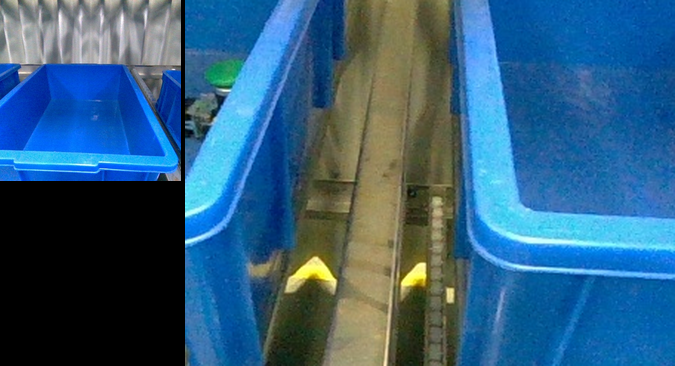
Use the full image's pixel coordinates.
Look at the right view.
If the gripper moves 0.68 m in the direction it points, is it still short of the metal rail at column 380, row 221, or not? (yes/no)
no
